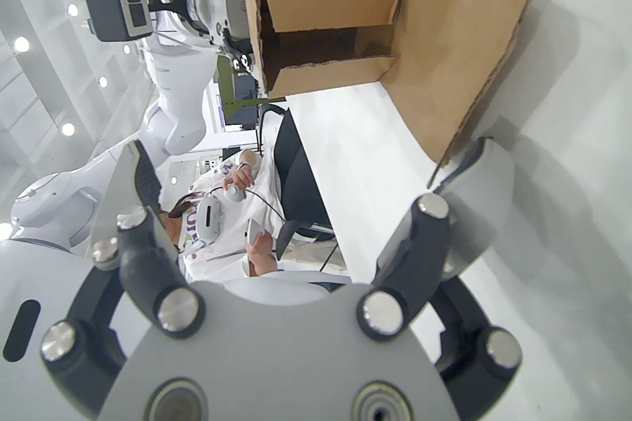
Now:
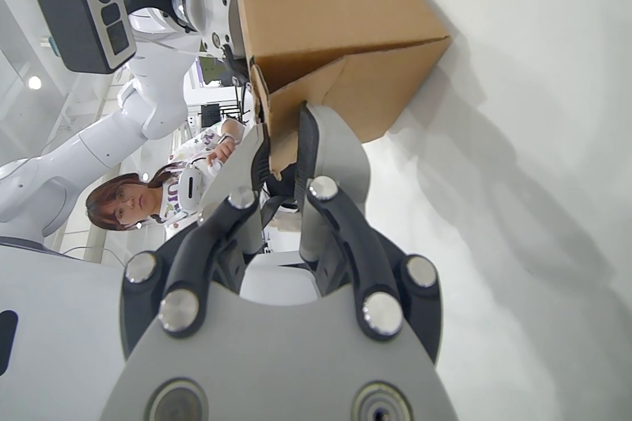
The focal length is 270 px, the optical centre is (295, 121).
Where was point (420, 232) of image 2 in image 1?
[396, 170]
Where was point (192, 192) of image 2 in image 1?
[209, 221]
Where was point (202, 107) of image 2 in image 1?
[223, 150]
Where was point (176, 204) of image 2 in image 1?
[194, 233]
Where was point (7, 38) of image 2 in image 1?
[47, 88]
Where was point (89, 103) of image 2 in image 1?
hidden
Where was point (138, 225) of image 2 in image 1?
hidden
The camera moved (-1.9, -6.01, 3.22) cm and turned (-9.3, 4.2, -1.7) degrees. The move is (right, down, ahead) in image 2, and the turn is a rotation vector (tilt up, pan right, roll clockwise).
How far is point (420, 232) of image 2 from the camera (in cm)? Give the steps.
In image 1: (396, 170)
Lens distortion: small
Without the rotation = (396, 170) rotated by (9.3, -4.2, 1.7) degrees = (372, 128)
Disparity in y = 128 - 232 = -104 px
Pixels from centre = 128 - 121 = 7 px
Depth = (focal length · move down - pixels from centre · move ahead) / disparity = (270 · (-6.01) - 7 · 3.22) / (-104) = (-1622.7 - 22.54) / (-104) = -1645.24 / (-104) = 15.8 cm
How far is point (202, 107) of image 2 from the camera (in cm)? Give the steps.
In image 1: (223, 150)
Lens distortion: small
Without the rotation = (223, 150) rotated by (9.3, -4.2, 1.7) degrees = (201, 104)
Disparity in y = 104 - 107 = -3 px, too small to triangulate
Estimated depth ≈ 545.8 cm
